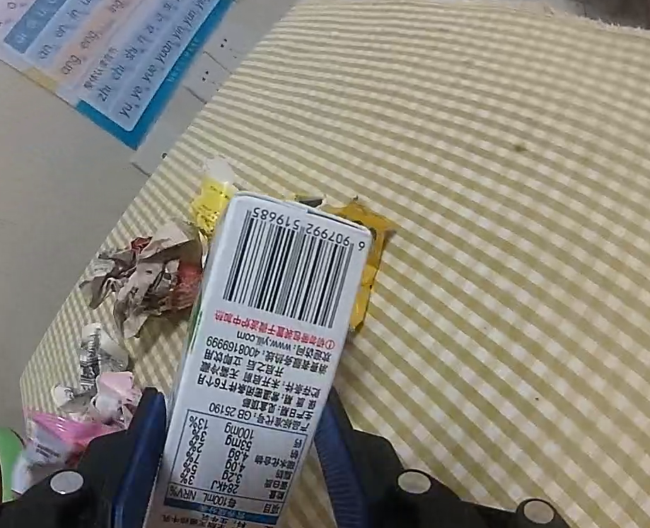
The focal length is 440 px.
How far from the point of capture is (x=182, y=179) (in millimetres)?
379

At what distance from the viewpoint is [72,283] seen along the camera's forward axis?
58.8 centimetres

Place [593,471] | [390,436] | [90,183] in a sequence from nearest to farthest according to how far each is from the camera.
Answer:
1. [593,471]
2. [390,436]
3. [90,183]

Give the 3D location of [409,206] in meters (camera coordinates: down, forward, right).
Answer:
(-0.031, 0.232, 0.047)

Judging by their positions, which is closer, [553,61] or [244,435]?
[244,435]

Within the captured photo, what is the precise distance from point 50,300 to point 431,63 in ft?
1.962

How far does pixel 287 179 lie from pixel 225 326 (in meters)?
0.206

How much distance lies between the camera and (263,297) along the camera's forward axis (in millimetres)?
106

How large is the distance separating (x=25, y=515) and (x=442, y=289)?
0.605 feet

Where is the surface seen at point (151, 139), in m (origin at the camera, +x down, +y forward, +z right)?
(-0.214, 0.667, -0.282)

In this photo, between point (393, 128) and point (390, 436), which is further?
point (393, 128)

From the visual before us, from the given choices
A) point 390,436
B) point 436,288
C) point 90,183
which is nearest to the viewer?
point 390,436

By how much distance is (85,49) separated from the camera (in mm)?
547

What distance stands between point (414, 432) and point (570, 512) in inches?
3.06

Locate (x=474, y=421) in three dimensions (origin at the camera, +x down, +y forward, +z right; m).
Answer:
(0.062, 0.163, 0.064)

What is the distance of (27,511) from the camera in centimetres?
5.7

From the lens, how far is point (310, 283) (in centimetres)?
11.0

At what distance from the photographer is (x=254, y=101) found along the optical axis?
14.74 inches

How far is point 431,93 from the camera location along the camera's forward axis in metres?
0.260

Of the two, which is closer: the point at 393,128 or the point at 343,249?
the point at 343,249

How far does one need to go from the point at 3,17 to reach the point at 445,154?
634 mm

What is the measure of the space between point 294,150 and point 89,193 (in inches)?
17.42

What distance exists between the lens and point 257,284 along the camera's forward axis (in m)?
0.106
